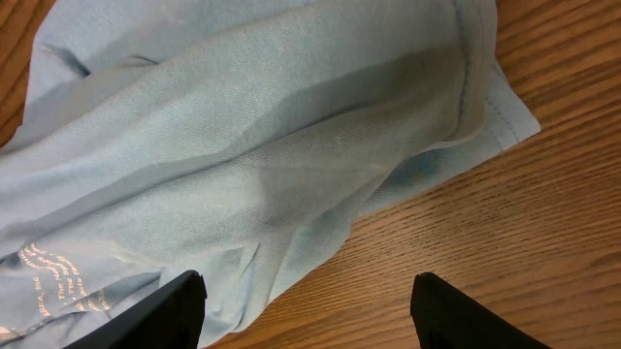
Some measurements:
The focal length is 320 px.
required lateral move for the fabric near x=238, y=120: left
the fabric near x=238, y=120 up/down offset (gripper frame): up: 3.2 cm
